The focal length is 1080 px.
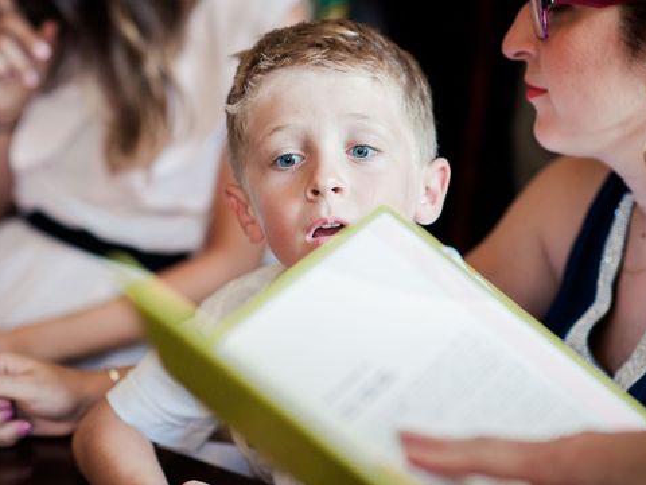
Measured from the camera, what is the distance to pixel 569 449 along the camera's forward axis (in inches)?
29.7

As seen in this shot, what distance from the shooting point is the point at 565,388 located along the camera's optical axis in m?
0.81

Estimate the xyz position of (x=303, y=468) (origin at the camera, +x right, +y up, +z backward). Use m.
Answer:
(-0.01, -0.15, -0.74)

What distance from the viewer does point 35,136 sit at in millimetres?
2059

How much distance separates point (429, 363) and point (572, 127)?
0.52 m

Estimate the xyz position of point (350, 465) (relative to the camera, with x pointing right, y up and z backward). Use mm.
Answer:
(18, -143, -696)

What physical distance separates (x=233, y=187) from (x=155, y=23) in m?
0.89

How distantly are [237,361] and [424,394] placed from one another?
138 millimetres

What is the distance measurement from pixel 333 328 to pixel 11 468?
1.86ft

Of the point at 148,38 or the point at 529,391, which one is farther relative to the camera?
the point at 148,38

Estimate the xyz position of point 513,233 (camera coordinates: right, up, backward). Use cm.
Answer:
(25, 1, -144)

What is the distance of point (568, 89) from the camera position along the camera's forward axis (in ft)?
3.95

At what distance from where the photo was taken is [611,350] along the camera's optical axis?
135 cm

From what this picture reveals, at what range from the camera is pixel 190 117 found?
1999 millimetres

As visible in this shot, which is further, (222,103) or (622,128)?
(222,103)

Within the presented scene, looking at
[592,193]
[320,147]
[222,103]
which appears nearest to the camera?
[320,147]

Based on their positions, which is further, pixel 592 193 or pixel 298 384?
pixel 592 193

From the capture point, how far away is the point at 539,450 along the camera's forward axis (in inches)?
29.8

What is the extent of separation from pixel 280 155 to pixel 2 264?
1.12 m

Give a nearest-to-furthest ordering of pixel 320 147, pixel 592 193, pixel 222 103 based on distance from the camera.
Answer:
pixel 320 147 → pixel 592 193 → pixel 222 103

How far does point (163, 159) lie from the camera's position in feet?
6.49

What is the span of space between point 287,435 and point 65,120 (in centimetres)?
145

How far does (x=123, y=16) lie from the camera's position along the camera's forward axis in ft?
6.49
